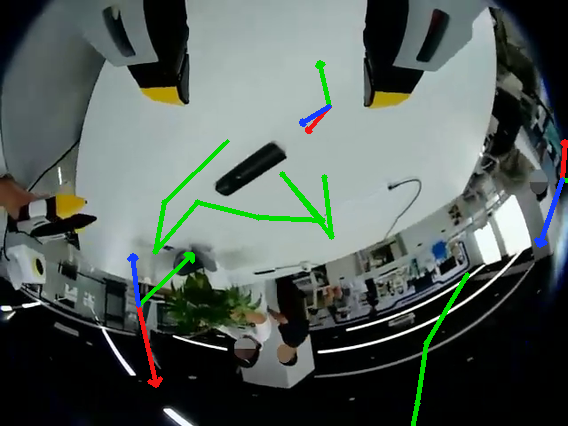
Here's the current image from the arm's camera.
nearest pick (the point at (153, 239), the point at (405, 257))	point at (153, 239)
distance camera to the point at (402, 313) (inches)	123
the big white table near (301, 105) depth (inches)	10
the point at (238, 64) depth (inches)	7
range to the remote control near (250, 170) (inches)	13
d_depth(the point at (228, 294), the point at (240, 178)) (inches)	11
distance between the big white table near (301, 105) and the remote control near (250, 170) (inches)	6
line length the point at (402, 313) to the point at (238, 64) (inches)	205
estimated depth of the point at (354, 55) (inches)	7
